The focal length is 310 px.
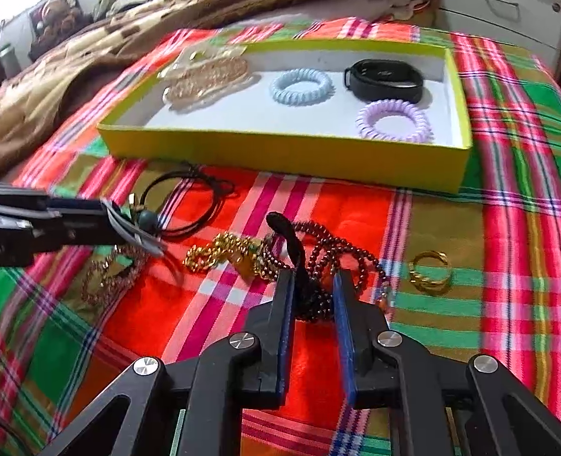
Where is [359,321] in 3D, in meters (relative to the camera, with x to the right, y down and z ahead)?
(0.023, 0.028, 0.089)

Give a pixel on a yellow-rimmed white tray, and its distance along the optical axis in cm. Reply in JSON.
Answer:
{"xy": [294, 152], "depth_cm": 17.5}

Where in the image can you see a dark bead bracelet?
[329,262]

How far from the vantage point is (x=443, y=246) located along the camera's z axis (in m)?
0.14

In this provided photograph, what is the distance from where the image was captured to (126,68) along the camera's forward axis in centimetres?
48.8

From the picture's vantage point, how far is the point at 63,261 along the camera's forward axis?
7.38 inches

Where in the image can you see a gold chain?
(217, 254)

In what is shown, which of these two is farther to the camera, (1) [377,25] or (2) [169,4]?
(2) [169,4]

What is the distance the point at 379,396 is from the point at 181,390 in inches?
1.96

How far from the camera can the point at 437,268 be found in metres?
0.14

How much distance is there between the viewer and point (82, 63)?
25.89 inches

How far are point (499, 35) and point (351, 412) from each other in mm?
916

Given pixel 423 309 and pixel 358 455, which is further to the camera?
pixel 423 309

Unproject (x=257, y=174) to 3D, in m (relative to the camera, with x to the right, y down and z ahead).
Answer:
(-0.015, -0.034, 0.198)

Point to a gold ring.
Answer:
(431, 271)

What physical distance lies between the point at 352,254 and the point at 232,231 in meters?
0.07

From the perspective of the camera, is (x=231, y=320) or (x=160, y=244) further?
(x=160, y=244)

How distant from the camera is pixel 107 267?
0.17m

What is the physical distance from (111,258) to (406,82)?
0.880 feet

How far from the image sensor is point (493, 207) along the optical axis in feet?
0.48

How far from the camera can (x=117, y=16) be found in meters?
1.15
